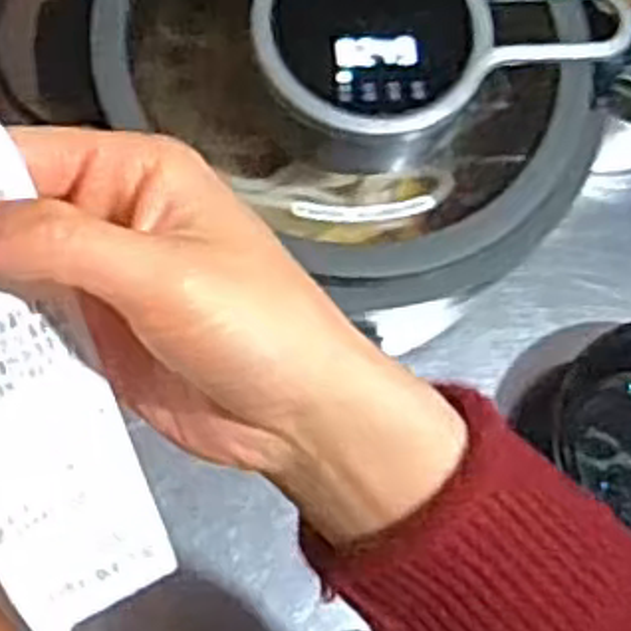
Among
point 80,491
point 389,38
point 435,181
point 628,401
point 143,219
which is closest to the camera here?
point 143,219

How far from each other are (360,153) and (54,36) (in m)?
0.180

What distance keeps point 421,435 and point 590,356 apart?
466 millimetres

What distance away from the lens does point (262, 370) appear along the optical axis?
294 mm

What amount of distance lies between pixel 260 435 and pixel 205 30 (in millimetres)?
417

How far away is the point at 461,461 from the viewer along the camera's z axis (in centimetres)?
33.5

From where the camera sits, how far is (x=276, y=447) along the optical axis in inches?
12.45

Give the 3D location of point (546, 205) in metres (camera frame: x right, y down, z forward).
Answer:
(0.125, -0.061, 0.627)

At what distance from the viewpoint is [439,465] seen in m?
0.331

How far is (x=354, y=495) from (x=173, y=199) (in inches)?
4.10

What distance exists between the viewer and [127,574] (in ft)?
1.116

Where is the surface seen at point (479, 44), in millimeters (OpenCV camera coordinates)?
(80, -135, 559)

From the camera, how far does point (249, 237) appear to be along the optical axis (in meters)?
0.300

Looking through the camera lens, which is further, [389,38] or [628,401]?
[628,401]

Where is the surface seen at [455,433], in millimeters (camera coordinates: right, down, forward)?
(40, 35, 337)

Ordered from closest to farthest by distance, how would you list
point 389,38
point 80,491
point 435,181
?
point 80,491 < point 389,38 < point 435,181

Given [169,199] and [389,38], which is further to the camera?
[389,38]

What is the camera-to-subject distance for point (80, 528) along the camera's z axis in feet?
1.076

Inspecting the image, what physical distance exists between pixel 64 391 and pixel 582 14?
43.5 centimetres

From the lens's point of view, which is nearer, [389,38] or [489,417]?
[489,417]

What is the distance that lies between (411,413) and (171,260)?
0.304 feet

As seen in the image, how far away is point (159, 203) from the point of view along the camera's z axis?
0.293 metres

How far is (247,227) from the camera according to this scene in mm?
301
